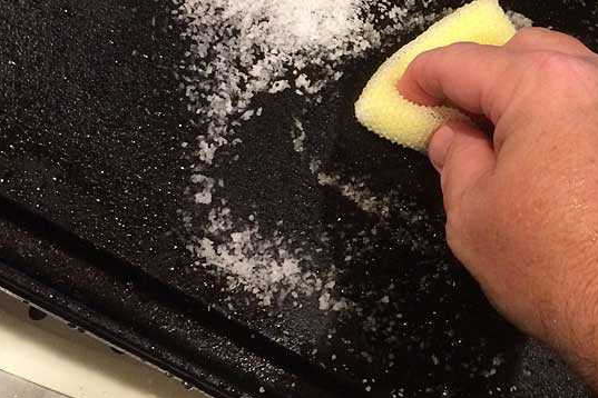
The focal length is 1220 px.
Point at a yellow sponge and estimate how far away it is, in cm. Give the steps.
Pixel: (384, 81)
Endpoints: (373, 132), (494, 0)
Apparent size = √((494 - 373)² + (132 - 0)²) = 179 px
True size ≈ 7.3 cm
Distance = focal length · true size / apparent size = 1220 · 7.3 / 179 = 49.8 cm
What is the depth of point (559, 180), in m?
0.423
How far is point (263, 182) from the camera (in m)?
0.488
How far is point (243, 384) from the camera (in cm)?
47.4
